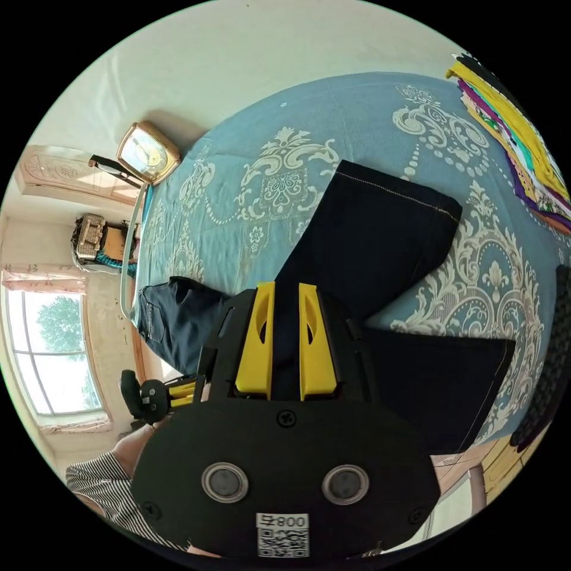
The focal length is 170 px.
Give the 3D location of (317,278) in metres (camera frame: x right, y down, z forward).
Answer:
(0.049, -0.021, 0.266)

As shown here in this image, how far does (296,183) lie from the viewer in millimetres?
303

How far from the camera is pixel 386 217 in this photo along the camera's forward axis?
0.719 feet

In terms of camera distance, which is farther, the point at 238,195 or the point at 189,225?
the point at 189,225

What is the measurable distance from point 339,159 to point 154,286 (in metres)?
0.69

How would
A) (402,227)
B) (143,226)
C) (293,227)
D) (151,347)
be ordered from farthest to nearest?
(143,226) → (151,347) → (293,227) → (402,227)

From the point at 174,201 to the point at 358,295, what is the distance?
797mm

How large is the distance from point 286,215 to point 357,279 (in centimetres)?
18.3

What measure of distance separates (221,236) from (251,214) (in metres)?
0.10

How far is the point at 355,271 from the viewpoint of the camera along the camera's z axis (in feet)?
0.79

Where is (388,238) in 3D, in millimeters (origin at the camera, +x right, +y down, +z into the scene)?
(152, -80, 219)

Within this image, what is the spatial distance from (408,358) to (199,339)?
46.8 centimetres

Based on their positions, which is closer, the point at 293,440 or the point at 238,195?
the point at 293,440

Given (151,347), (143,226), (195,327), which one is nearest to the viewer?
(195,327)

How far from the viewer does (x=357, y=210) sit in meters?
0.24

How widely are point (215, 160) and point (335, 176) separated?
1.538 feet

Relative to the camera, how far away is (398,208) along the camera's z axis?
210 millimetres

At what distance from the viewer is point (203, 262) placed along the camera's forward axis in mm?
431

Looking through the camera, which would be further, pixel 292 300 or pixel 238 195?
pixel 238 195

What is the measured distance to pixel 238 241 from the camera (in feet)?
1.21

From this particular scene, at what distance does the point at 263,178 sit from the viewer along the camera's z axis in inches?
13.53

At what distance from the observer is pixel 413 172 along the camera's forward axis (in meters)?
0.20

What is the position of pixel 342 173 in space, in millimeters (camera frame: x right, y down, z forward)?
(98, -208, 245)
